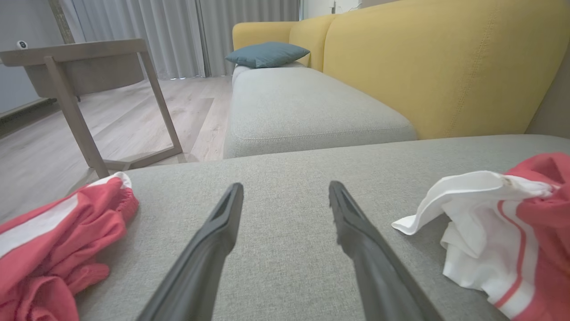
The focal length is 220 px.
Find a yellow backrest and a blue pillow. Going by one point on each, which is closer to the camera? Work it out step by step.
Yellow backrest: pixel (445, 58), depth ≈ 56.7 cm
Blue pillow: pixel (266, 53), depth ≈ 153.8 cm
Depths: 56.7 < 153.8
Closer: yellow backrest
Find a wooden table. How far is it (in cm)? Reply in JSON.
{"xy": [76, 67], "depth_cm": 66.4}
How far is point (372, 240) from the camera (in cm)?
7.2
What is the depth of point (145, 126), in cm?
159.7
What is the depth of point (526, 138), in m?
0.473
